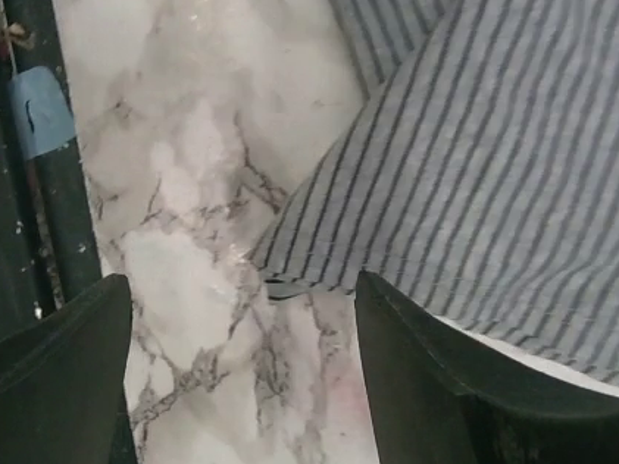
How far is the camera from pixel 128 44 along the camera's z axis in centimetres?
19.3

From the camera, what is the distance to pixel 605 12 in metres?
0.18

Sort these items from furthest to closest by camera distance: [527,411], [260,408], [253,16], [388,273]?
[260,408] > [388,273] > [253,16] > [527,411]

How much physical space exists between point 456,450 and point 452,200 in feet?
0.45

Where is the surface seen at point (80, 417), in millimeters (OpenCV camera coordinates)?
(-41, 33, 101)

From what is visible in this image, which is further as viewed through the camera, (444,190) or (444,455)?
(444,190)

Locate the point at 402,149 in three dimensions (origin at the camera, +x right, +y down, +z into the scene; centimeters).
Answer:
(3.0, -2.8, 19.4)

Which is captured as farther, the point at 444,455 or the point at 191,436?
the point at 191,436

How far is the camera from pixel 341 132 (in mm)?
194

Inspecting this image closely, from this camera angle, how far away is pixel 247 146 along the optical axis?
0.20m

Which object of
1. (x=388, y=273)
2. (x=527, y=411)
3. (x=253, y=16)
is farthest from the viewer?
(x=388, y=273)

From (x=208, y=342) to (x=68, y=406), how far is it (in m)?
0.13

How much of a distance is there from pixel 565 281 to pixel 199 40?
149 mm

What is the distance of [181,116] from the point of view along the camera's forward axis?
0.20 meters

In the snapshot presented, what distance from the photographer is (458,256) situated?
0.668 feet

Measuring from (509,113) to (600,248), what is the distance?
55 millimetres

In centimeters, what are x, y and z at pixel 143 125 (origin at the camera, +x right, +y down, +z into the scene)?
(-5.9, -3.8, 20.1)

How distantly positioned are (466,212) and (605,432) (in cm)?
15.9

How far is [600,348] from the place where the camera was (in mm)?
209

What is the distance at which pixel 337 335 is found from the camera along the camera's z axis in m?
0.22

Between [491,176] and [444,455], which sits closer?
[444,455]

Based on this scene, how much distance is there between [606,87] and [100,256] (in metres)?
0.18

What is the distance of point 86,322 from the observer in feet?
0.35
